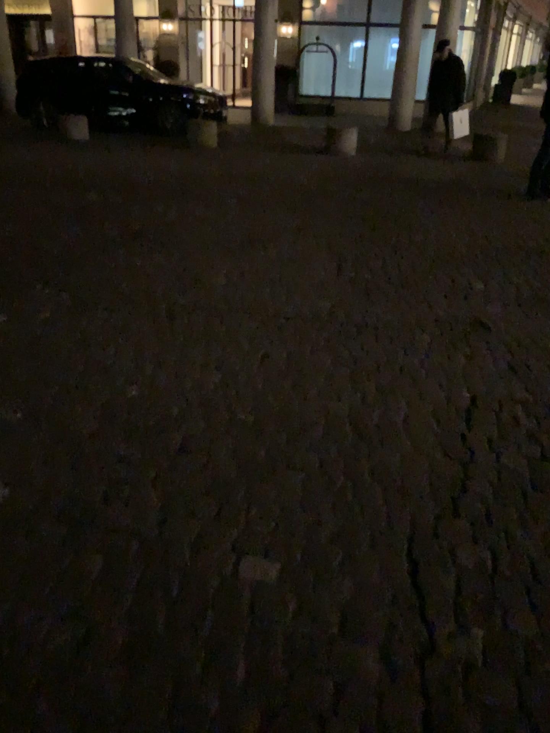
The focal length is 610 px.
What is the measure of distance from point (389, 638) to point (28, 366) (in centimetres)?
188

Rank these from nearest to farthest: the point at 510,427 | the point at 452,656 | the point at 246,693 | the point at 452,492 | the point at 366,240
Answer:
the point at 246,693, the point at 452,656, the point at 452,492, the point at 510,427, the point at 366,240

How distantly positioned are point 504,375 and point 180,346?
4.88ft

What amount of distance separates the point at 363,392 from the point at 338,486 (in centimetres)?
67

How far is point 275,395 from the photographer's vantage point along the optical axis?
2498 millimetres

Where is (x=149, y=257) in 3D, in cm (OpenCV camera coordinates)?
(-85, -69, 418)

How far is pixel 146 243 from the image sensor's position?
4496 mm

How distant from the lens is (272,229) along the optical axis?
4961mm

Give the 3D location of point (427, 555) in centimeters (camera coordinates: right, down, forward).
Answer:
(43, 55, 171)

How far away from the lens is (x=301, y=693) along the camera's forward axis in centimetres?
131

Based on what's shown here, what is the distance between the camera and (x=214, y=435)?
7.25ft

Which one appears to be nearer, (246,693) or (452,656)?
(246,693)

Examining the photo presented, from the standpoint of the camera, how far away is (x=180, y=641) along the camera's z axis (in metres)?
1.42

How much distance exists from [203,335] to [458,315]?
145 cm

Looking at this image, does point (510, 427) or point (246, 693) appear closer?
point (246, 693)

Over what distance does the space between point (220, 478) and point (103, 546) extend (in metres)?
0.44

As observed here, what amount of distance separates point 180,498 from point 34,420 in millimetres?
721

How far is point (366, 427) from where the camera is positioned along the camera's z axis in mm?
2307

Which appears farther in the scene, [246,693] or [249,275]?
[249,275]

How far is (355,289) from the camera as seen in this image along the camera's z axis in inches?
147

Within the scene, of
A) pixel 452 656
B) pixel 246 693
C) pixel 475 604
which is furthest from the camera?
pixel 475 604

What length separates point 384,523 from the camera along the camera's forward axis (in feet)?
5.96

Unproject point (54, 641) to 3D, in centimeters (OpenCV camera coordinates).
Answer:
(-50, 65, 140)
